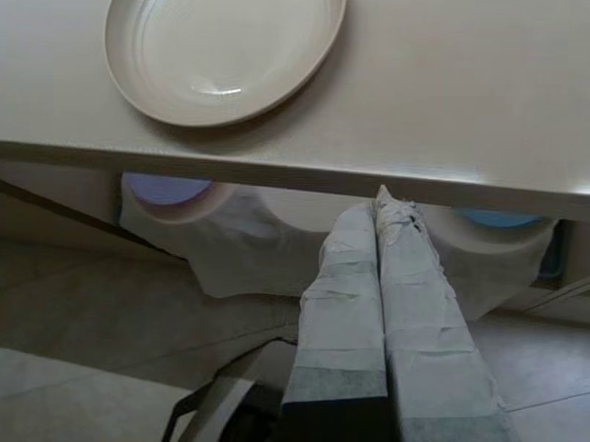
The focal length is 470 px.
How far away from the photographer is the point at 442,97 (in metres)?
0.33

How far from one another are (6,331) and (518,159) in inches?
65.04

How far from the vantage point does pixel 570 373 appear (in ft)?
3.33

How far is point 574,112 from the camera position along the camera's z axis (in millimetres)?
296

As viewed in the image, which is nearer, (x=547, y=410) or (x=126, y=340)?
(x=547, y=410)

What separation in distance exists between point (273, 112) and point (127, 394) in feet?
4.02

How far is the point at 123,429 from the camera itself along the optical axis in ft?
4.35

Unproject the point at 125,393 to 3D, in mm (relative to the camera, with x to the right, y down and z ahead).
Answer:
(-474, 487, 1352)

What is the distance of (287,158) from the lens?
34.9 cm

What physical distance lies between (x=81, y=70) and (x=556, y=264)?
0.66 metres

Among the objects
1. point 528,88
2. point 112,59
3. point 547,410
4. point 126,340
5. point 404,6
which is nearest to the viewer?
point 528,88

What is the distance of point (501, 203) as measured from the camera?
332mm

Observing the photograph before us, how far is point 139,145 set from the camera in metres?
0.39

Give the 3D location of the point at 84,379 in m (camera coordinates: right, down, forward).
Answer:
(-0.606, 0.461, 1.402)

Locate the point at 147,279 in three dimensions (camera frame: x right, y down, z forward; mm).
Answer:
(-430, 174, 1424)

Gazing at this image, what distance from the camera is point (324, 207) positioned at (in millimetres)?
782

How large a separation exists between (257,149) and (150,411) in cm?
117.7

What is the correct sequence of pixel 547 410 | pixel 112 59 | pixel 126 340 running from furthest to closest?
pixel 126 340
pixel 547 410
pixel 112 59

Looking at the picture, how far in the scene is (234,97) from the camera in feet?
1.24

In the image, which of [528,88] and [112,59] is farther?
[112,59]

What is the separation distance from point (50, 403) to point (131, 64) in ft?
4.37

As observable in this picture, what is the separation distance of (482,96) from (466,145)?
38 mm

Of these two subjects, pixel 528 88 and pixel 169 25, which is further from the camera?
pixel 169 25
